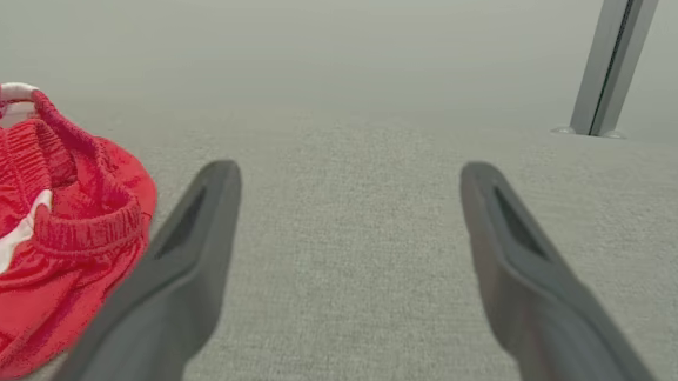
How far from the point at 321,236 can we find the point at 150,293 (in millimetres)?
250

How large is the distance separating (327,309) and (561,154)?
0.810 ft

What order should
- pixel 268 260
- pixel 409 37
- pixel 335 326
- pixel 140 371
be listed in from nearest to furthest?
pixel 140 371 < pixel 335 326 < pixel 268 260 < pixel 409 37

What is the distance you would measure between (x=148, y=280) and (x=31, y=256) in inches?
9.02

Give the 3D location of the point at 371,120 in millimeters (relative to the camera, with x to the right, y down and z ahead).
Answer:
(27, -58, 474)

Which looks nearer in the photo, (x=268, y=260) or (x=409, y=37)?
(x=268, y=260)

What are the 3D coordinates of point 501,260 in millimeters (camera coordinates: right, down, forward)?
(23, 10, 80)

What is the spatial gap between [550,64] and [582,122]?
9.9 cm

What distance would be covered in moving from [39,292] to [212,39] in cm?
56.1

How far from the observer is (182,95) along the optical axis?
81.2cm

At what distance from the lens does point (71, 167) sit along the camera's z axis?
346 mm

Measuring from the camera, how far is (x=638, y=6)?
0.682m

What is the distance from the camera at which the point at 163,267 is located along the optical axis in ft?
0.263

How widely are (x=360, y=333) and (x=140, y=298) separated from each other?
0.203 meters

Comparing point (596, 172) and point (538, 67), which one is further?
point (538, 67)

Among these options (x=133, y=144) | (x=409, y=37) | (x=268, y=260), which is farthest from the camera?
(x=409, y=37)

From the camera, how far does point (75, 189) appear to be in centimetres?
33.1

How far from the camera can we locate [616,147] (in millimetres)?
451

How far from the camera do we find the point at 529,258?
80mm

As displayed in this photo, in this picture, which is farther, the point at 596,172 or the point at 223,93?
the point at 223,93

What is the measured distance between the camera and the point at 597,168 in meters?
0.413

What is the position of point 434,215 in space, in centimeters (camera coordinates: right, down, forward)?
(5.7, 1.5, 34.8)

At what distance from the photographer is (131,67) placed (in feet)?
2.647
